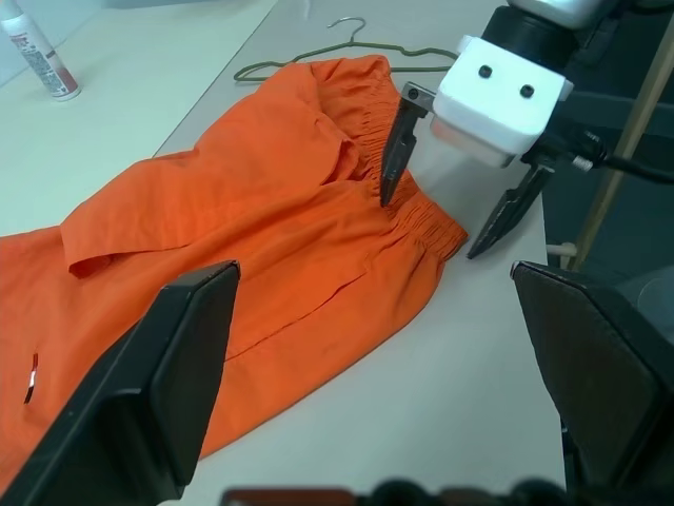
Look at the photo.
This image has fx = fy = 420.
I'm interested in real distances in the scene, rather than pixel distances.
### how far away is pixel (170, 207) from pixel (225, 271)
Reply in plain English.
25.4 cm or so.

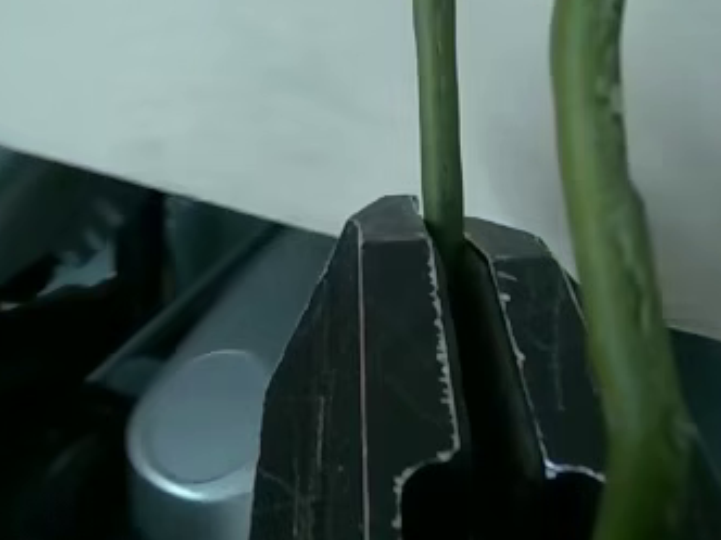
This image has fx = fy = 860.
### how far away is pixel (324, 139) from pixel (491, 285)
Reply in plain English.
8.7 cm or so.

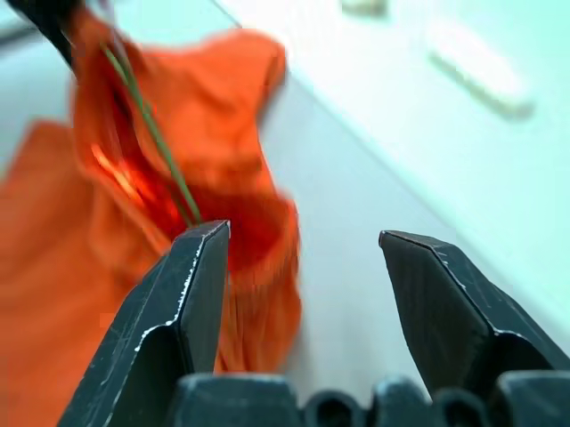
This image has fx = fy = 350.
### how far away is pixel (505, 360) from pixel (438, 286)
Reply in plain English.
1.7 cm or so.

